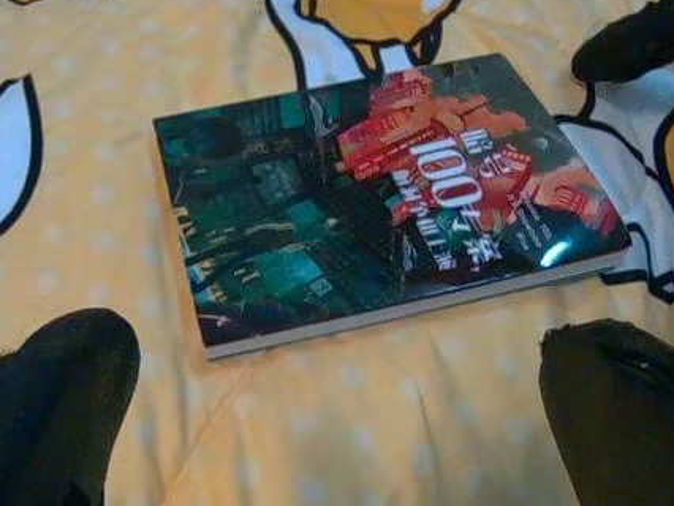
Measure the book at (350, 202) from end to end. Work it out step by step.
True size ≈ 20.0 cm
Edges: (181, 239), (577, 153)
Size in pixels = √((577 − 181)² + (239 − 153)²) = 405 px
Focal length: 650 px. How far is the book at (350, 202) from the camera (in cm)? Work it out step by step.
Distance = focal length × true size / size in pixels = 650 × 20.0 / 405 = 32.1 cm
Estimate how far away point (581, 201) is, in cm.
30.6
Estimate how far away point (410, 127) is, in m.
0.337
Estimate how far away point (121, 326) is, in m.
0.099
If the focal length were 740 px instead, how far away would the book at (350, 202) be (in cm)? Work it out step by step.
Distance = focal length × true size / size in pixels = 740 × 20.0 / 405 = 36.5 cm
